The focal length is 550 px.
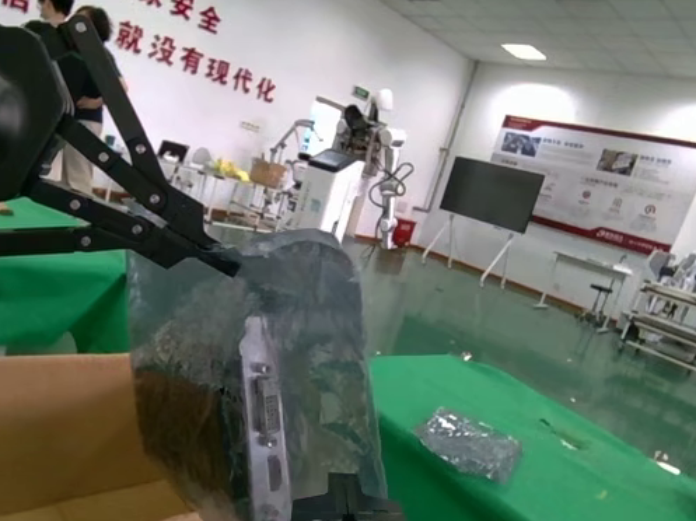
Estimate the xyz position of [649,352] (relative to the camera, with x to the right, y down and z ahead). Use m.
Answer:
(3.154, 0.969, 5.893)

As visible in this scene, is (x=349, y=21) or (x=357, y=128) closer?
(x=357, y=128)

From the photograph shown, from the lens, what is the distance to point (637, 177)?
265.22 inches

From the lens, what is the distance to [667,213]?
654.6 centimetres

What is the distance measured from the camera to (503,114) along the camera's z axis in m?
7.710

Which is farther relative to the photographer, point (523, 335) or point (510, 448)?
point (523, 335)

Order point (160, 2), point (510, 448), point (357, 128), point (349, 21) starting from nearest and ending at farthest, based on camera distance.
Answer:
point (510, 448), point (357, 128), point (160, 2), point (349, 21)

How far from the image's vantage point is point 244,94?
6.064 meters

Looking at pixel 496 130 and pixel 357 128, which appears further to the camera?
pixel 496 130

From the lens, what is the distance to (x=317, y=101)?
21.994 ft

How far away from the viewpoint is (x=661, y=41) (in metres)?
6.073

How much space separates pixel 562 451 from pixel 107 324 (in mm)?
1104

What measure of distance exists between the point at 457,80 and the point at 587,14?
220.0 cm

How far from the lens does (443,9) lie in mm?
6718

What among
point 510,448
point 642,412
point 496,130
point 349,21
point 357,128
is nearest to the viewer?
point 510,448

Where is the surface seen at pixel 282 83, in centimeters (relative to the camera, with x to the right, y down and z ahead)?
(-75.8, -202.0, 633.0)

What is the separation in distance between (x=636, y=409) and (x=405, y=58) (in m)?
5.196

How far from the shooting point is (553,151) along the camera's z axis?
729.4 centimetres

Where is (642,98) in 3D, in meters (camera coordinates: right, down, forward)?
(3.506, -1.928, 6.844)

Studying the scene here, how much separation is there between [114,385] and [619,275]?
6.753 metres

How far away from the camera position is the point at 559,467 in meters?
1.020

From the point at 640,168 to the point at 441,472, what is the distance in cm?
685.0

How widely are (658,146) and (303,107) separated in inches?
164.70
